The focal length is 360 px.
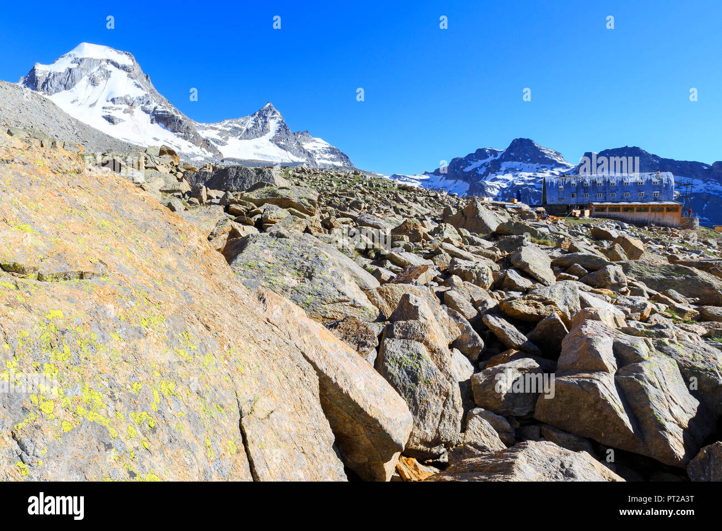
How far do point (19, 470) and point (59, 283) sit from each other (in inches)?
60.0

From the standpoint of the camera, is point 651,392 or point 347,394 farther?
point 651,392

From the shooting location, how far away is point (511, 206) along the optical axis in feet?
184

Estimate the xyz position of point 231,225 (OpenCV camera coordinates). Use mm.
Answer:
(-3909, -1202, 11047)

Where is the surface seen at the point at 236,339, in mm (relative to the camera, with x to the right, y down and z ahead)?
(-1321, 789, 3883)

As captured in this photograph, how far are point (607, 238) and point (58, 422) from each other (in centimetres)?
3336

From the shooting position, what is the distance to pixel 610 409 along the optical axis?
19.1 ft

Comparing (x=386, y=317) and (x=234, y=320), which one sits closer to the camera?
(x=234, y=320)

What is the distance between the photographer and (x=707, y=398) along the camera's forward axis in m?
6.66

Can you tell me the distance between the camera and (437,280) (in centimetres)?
1194

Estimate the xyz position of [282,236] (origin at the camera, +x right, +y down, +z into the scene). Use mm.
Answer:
(-1973, -732, 9164)

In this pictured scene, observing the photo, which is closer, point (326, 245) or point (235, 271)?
point (235, 271)

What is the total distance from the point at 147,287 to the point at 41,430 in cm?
164

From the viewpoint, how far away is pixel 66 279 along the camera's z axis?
3055 mm

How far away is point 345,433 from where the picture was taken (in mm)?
4512

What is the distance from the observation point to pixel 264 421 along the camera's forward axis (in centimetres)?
352

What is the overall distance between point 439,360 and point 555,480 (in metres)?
2.51

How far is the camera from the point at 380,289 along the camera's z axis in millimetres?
8672

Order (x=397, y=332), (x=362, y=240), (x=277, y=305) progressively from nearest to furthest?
(x=277, y=305)
(x=397, y=332)
(x=362, y=240)

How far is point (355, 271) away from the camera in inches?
376

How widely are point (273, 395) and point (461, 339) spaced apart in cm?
544

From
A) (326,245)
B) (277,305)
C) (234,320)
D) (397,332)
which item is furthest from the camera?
(326,245)
